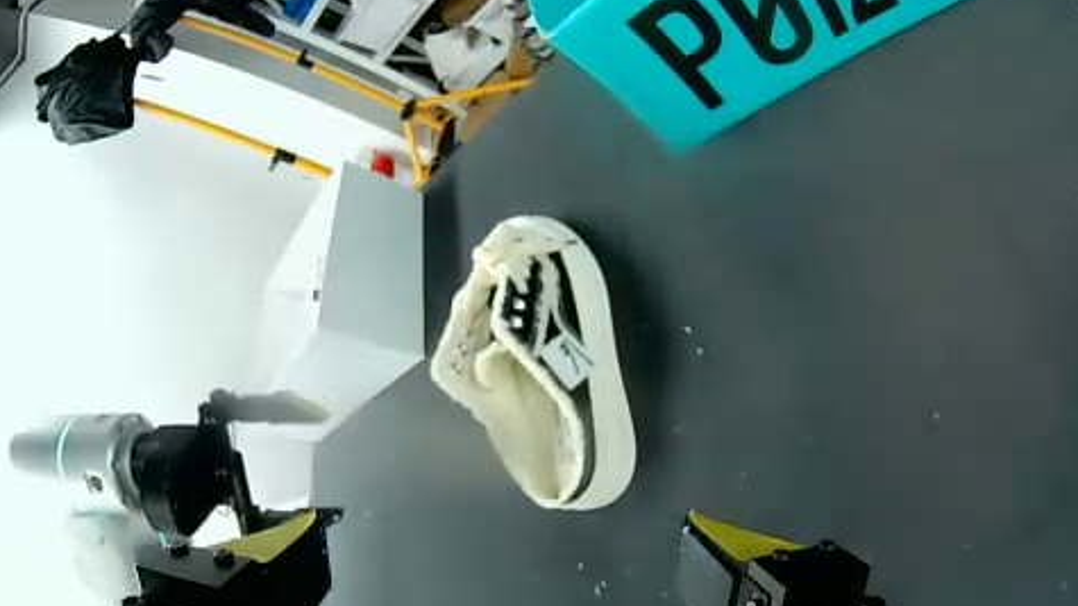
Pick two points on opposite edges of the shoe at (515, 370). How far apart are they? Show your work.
True size ≈ 13.2 cm
Opposite edges: (437, 385), (615, 351)
Size in pixels = √((615 − 437)² + (385 − 351)²) = 181 px
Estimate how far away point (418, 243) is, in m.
0.656
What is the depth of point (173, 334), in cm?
142.7
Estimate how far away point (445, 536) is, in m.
0.464
